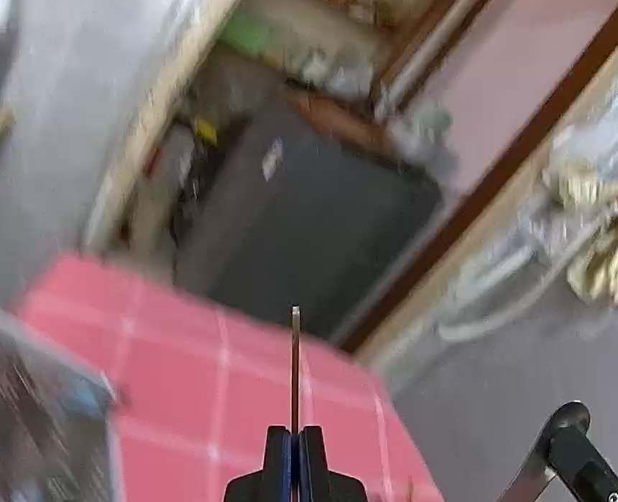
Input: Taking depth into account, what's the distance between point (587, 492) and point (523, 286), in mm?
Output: 829
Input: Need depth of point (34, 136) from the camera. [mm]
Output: 629
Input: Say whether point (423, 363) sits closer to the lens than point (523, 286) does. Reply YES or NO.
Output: NO
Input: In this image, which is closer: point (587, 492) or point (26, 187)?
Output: point (587, 492)
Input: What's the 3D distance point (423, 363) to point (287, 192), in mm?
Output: 573
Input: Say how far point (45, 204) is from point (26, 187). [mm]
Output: 51
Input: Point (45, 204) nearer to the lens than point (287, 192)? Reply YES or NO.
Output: YES
